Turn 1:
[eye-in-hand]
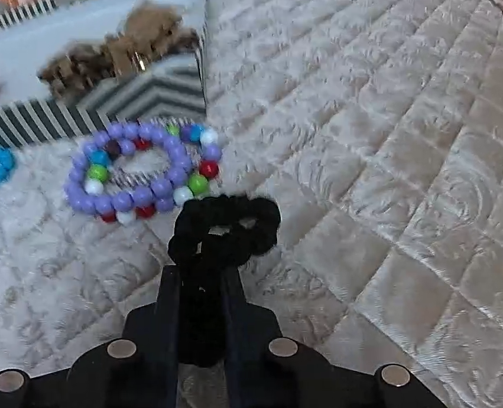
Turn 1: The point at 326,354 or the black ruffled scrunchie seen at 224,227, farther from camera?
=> The black ruffled scrunchie seen at 224,227.
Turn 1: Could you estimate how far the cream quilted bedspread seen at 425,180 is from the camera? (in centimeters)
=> 14.7 cm.
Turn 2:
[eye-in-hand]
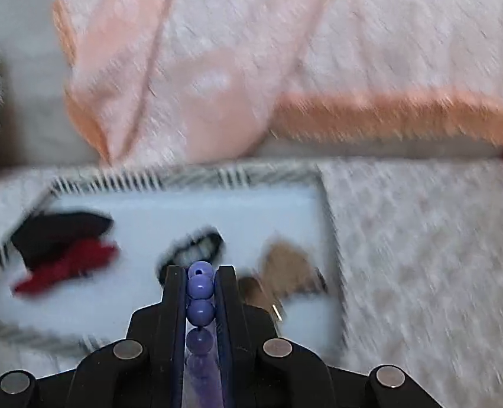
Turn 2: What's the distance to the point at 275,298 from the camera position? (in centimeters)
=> 23.6 cm.
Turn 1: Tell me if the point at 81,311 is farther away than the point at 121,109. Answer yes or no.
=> No.
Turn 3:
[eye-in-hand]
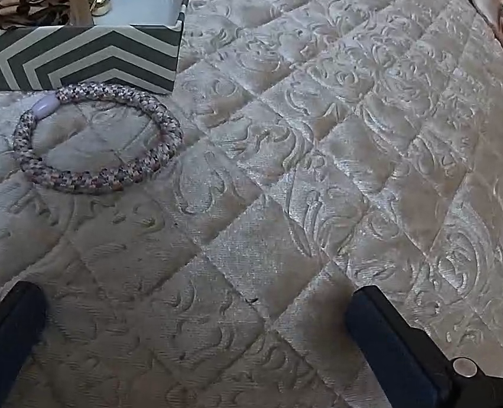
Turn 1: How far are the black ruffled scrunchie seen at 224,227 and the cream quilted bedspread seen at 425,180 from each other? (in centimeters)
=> 9.0 cm.
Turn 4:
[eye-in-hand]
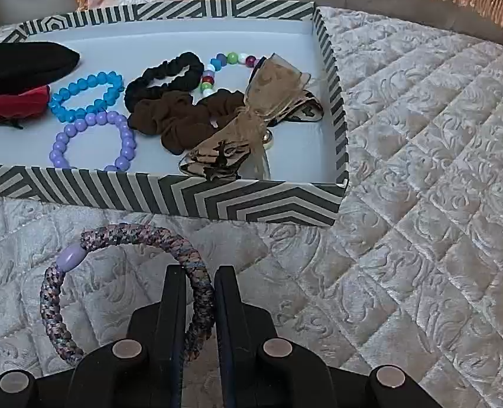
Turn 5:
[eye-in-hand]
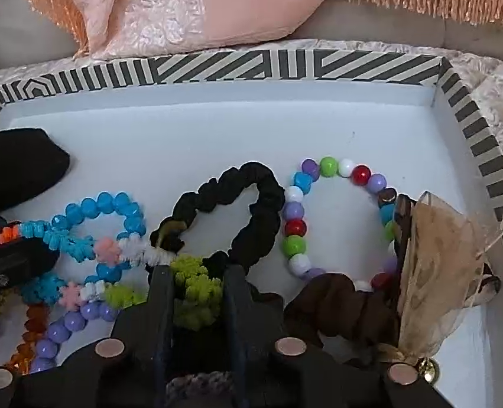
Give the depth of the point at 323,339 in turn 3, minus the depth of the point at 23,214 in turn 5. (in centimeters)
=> -6.0 cm.
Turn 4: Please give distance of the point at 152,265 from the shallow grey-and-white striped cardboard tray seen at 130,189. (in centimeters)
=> 3.7 cm.
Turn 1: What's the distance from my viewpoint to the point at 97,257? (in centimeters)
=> 13.8 cm.
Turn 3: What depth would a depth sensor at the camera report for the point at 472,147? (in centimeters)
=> 16.0 cm.
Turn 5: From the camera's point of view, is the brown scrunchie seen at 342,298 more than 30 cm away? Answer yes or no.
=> No.
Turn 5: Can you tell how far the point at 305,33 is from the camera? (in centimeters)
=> 24.6 cm.
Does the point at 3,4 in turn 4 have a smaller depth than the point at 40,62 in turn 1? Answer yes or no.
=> No.
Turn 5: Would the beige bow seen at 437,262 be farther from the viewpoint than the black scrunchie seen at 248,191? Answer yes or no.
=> No.
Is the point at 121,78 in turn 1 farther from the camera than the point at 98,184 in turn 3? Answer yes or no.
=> Yes.
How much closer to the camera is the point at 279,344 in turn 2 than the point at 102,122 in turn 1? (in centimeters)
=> 9.9 cm.
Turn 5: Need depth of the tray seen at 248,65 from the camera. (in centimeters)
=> 18.4 cm.
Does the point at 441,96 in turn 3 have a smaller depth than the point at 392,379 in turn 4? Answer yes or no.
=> No.
